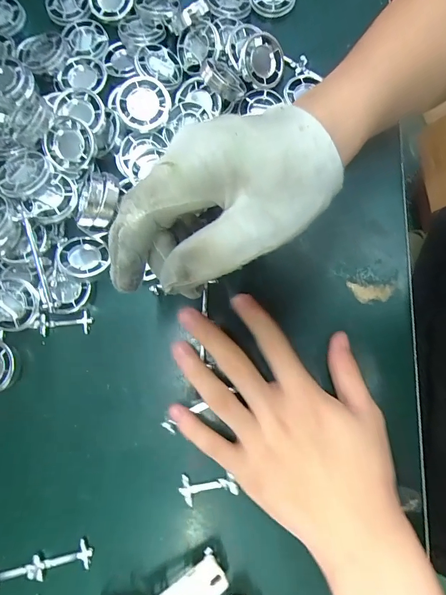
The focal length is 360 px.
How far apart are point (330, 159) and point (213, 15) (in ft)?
0.682

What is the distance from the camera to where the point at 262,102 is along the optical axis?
0.974 ft

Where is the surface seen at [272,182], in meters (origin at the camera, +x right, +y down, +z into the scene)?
(0.023, -0.054, 0.170)

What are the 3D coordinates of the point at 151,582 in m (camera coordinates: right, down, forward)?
(-0.050, 0.199, 0.253)

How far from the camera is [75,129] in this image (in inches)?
10.57

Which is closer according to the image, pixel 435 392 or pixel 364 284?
pixel 364 284

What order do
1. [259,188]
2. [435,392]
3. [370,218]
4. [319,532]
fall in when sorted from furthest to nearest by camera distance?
[435,392] > [370,218] > [319,532] > [259,188]

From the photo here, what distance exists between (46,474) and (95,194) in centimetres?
20.3

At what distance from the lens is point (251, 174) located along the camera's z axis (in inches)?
6.56

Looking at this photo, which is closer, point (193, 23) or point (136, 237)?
point (136, 237)

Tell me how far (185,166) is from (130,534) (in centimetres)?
24.5

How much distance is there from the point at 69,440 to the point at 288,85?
1.066 ft

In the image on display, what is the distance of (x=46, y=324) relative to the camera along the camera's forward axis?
27.2 centimetres

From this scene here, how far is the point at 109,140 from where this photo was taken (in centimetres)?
28.7

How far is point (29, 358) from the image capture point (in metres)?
0.272

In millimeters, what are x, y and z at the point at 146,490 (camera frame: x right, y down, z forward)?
(-54, 135, 253)

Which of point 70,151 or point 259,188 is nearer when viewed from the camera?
point 259,188

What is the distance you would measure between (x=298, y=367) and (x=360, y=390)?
4.3cm

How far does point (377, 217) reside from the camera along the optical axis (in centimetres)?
28.9

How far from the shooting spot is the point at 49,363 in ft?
0.890

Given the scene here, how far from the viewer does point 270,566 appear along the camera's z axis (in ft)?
0.816

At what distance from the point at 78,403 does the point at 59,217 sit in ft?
0.447

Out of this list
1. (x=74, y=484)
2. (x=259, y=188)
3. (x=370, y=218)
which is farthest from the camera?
(x=370, y=218)
